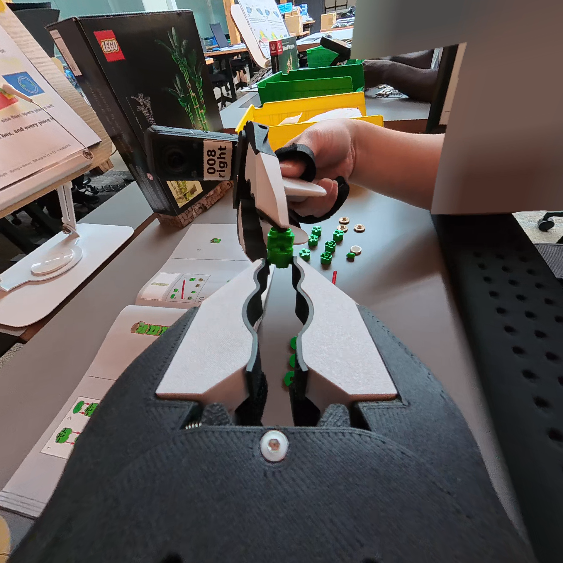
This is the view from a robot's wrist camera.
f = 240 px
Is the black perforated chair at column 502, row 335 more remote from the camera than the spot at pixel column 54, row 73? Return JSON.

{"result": false}

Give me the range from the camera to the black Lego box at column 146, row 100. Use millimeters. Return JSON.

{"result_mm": 325}

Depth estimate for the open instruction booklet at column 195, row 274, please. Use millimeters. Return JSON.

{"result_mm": 346}

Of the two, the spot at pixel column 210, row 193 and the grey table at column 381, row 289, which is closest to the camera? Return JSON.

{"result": "grey table at column 381, row 289"}

